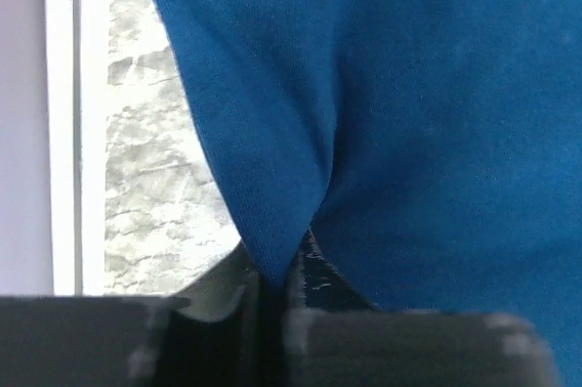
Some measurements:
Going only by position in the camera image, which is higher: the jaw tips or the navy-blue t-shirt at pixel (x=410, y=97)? The navy-blue t-shirt at pixel (x=410, y=97) is higher in the camera image.
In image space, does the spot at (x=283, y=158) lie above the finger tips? Yes.
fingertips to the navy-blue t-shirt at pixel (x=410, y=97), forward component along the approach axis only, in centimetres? Close to 3.0cm.
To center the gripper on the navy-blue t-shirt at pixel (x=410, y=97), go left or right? From what I can see, right.
